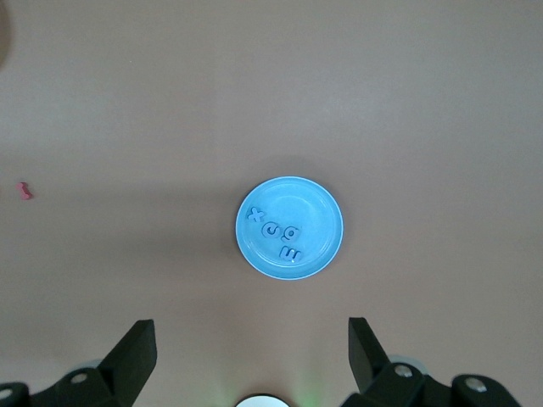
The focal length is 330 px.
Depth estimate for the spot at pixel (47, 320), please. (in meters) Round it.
around 0.68 m
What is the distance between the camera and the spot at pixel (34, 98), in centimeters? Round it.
around 59 cm
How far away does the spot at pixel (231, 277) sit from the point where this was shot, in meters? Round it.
around 0.65 m
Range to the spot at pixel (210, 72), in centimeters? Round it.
around 58 cm
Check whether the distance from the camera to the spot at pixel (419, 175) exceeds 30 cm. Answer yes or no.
yes
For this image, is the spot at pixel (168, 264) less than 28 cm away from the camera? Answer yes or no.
no
